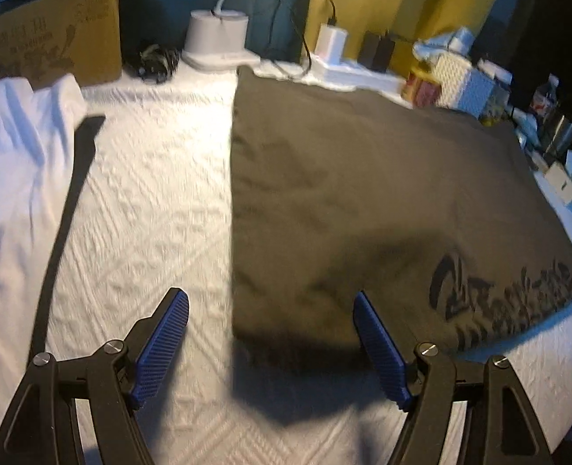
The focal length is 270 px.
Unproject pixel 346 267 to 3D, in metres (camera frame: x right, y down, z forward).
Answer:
(0.033, 0.019, 0.143)

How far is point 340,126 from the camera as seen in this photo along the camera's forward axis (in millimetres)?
243

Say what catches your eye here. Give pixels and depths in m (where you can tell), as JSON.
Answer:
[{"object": "cardboard box", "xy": [44, 41]}, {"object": "black strap", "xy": [62, 236], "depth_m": 0.120}, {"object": "dark brown garment", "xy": [362, 196], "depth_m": 0.182}]

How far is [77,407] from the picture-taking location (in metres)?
0.075

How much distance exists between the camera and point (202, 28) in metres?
0.279

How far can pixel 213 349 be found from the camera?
11.3cm

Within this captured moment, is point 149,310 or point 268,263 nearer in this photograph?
point 149,310

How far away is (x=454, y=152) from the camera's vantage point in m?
0.294

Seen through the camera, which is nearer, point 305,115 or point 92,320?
point 92,320

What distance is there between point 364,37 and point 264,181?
37.4 centimetres

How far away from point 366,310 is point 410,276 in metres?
0.062

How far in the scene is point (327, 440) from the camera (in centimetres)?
9.7

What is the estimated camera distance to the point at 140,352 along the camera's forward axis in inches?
2.71

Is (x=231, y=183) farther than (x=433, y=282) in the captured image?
Yes

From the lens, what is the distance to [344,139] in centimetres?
22.9

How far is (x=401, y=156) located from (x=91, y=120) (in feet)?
0.952

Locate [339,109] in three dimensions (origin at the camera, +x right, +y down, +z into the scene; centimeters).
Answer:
(6.0, -13.3, 27.0)

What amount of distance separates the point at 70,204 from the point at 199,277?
0.103 m
